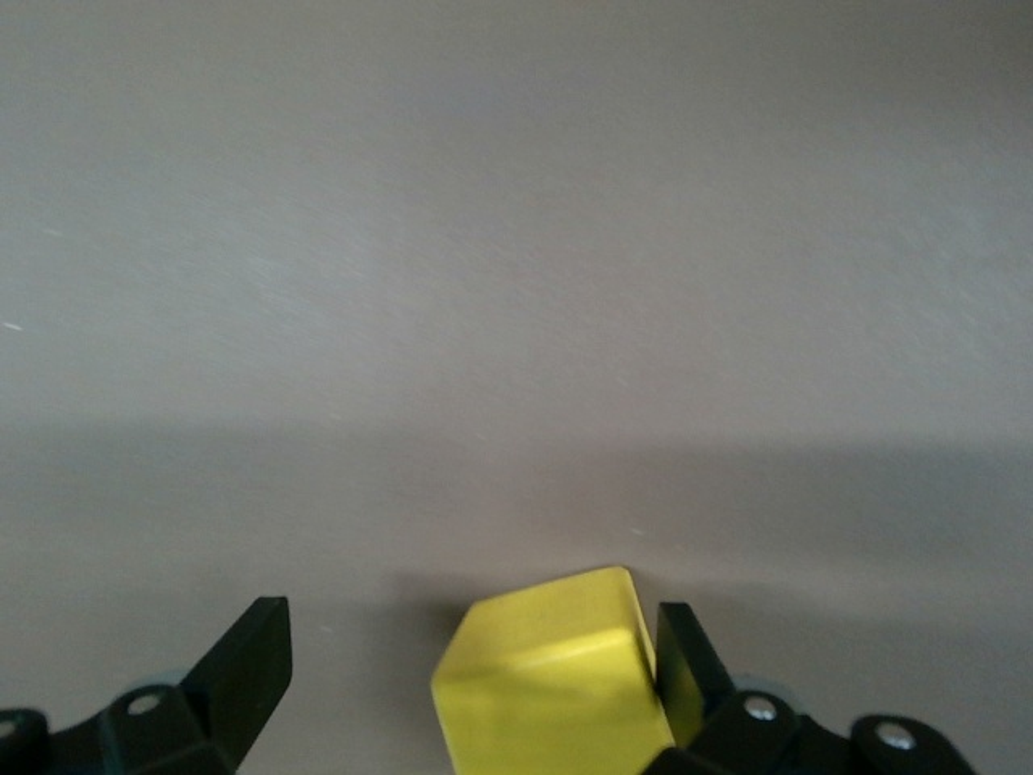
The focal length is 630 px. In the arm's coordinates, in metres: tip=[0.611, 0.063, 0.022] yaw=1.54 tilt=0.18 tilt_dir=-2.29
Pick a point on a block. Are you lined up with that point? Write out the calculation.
Block: at (543, 677)
Spot straight below the gripper: (485, 607)
Gap right in the image ~ 0.019 m
Gap up in the image ~ -0.005 m
Image right, in the arm's axes = (cos(yaw), sin(yaw)) = (cos(1.54), sin(1.54)) = (0.031, 1.000)
Image up, in the arm's axes = (-sin(yaw), cos(yaw)) = (-1.000, 0.031)
Move = gap right * image right + gap up * image up = 0.019 * (0.031, 1.000) + (-0.005) * (-1.000, 0.031) = (0.006, 0.019) m
New position = tip + move = (0.611, 0.063) + (0.006, 0.019) = (0.617, 0.082) m
Distance to move = sqrt(0.006**2 + 0.019**2) = 0.01992 m
Lined up (within 0.02 m)? 0.01992 < 0.02, so yes
